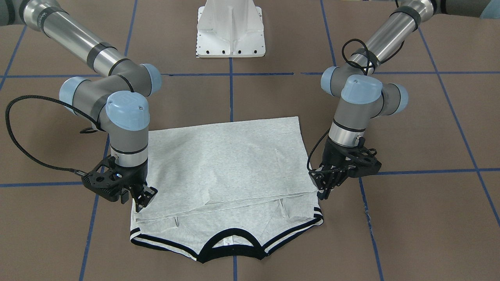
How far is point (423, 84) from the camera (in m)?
1.02
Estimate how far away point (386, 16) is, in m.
1.17
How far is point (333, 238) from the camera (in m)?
0.77
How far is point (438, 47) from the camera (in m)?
1.11
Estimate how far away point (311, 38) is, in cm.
108.9
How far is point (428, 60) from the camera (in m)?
1.07
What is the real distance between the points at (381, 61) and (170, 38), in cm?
77.4
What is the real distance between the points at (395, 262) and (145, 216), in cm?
71.0
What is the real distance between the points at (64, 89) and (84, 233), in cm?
42.4
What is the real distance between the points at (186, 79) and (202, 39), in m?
0.19
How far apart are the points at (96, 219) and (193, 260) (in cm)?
30.5
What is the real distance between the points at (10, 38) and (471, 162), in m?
1.70
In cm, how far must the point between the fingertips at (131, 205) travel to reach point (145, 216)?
5.4
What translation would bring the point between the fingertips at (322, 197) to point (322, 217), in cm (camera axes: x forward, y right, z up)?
3.3, 1.0, -6.6
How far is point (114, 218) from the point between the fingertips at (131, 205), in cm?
9.8
